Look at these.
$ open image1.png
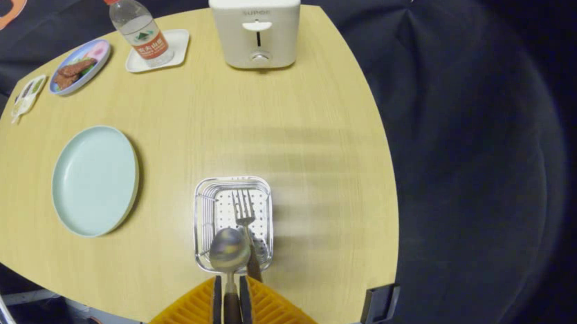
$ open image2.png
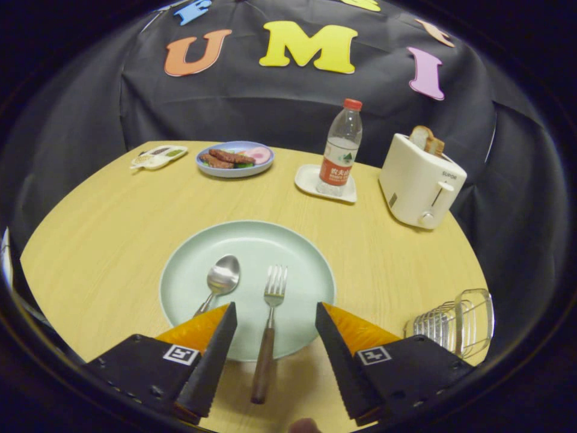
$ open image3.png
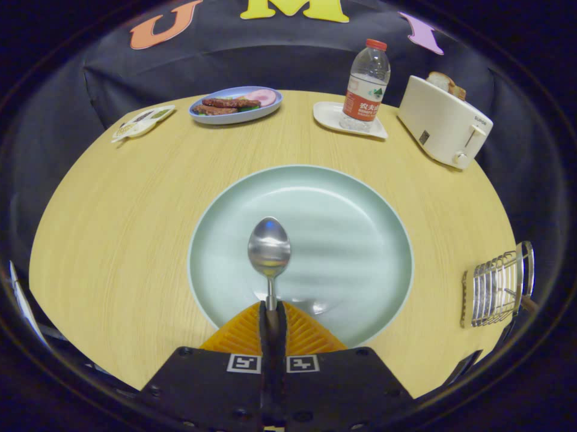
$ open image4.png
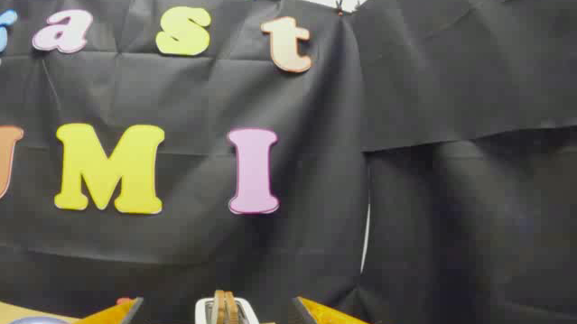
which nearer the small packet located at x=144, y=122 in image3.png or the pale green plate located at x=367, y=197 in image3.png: pale green plate
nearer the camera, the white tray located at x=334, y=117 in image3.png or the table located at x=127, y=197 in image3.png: table
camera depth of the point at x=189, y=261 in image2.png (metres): 0.220
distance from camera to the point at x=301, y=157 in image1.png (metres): 0.325
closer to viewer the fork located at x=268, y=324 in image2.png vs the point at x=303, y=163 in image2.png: fork located at x=268, y=324 in image2.png
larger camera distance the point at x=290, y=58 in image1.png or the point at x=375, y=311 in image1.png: point at x=290, y=58 in image1.png
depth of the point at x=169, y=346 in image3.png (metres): 0.113
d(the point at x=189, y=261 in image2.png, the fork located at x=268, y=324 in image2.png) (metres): 0.134
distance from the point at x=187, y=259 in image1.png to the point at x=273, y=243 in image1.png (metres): 0.126
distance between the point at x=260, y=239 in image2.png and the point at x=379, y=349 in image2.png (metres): 0.225
